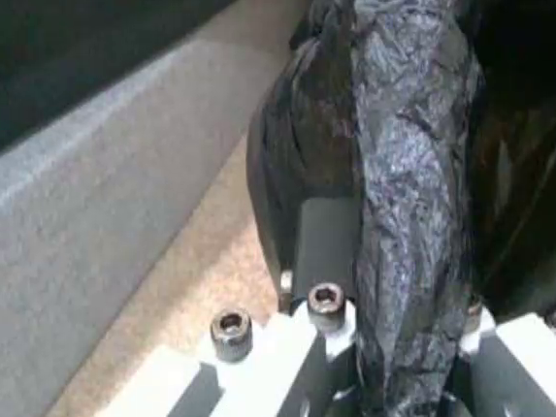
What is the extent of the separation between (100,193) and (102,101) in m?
0.06

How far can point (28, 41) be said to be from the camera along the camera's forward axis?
361mm

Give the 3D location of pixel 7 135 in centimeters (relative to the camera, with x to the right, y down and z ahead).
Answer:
(-20.3, -4.2, 37.8)

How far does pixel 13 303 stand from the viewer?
0.40 m

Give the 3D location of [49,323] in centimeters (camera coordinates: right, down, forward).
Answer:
(-19.7, 7.5, 43.9)

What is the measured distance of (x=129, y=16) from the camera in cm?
43.1

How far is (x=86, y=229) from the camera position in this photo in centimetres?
45.2

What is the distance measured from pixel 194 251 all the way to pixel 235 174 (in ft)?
0.37

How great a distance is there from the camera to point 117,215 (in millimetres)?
482

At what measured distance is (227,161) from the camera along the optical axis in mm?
659

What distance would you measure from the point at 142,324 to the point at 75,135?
16.9 centimetres

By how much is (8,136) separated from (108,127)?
0.270 ft

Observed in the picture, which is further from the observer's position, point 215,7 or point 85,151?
point 215,7

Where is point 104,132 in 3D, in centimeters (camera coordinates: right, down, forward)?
(-15.3, -5.1, 43.9)

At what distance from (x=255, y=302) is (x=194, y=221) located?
133mm

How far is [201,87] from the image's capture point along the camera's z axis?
559 millimetres

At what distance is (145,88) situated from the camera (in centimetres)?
47.1

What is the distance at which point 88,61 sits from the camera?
415 millimetres

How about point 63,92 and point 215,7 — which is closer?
point 63,92

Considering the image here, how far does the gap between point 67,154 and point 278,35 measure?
380 millimetres
